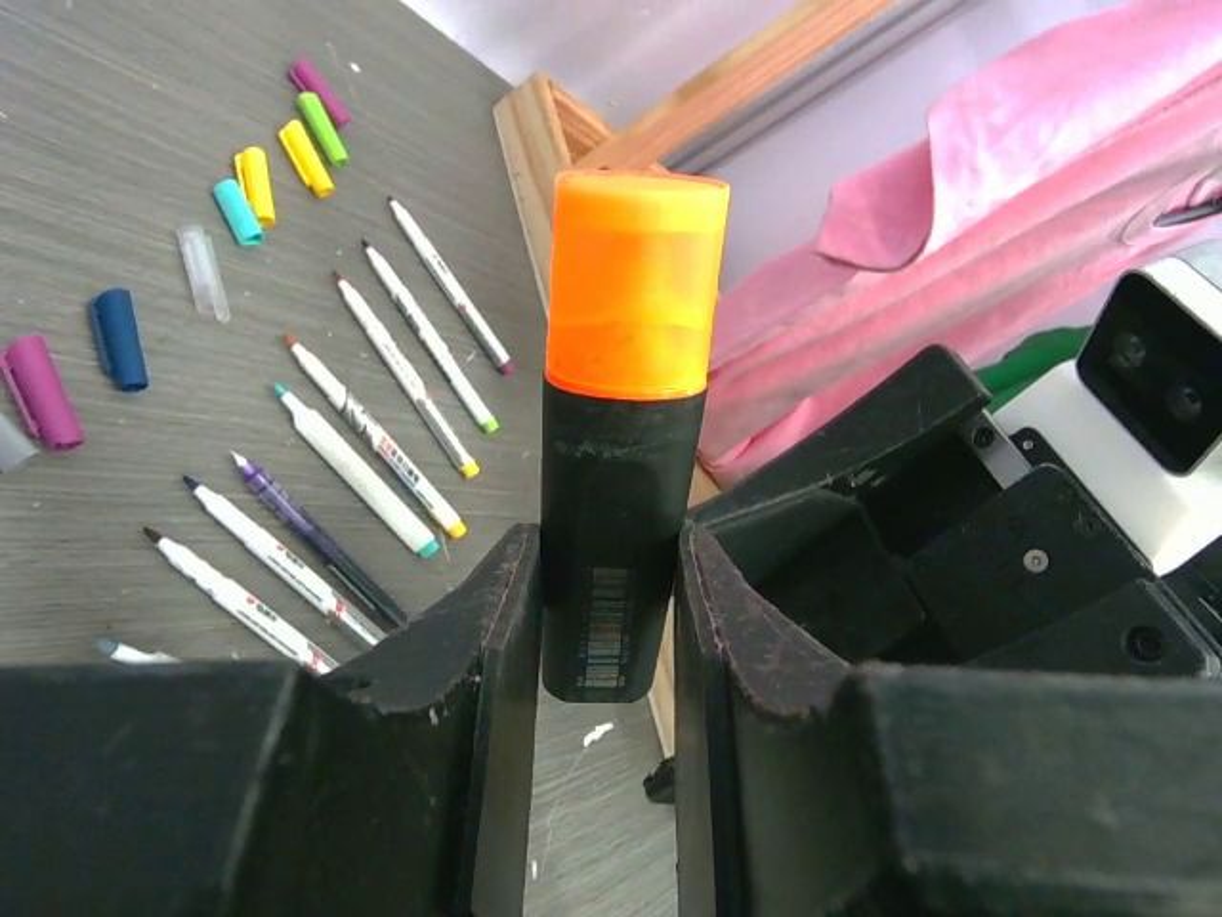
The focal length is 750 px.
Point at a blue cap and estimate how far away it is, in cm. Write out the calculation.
Pixel: (111, 314)
Edge pixels: (107, 292), (128, 391)
Apparent size = sqrt((128 - 107)**2 + (391 - 292)**2) = 101 px
Real size ~ 4.2 cm
Depth = focal length * real size / apparent size = 750 * 4.2 / 101 = 31.2 cm
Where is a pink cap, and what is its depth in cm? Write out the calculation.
Pixel: (27, 367)
Edge pixels: (16, 341), (60, 449)
Apparent size = sqrt((60 - 16)**2 + (449 - 341)**2) = 117 px
Real size ~ 4.1 cm
Depth = focal length * real size / apparent size = 750 * 4.1 / 117 = 26.3 cm
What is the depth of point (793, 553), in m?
0.229
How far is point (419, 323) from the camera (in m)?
0.442
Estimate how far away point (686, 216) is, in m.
0.107
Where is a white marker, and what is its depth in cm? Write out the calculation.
Pixel: (316, 430)
Edge pixels: (274, 386), (432, 554)
Apparent size = sqrt((432 - 274)**2 + (554 - 386)**2) = 231 px
Real size ~ 11.2 cm
Depth = focal length * real size / apparent size = 750 * 11.2 / 231 = 36.4 cm
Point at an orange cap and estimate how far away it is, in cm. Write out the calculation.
Pixel: (638, 237)
Edge pixels: (628, 398), (643, 175)
Apparent size = sqrt((643 - 628)**2 + (398 - 175)**2) = 224 px
Real size ~ 3.3 cm
Depth = focal length * real size / apparent size = 750 * 3.3 / 224 = 11.0 cm
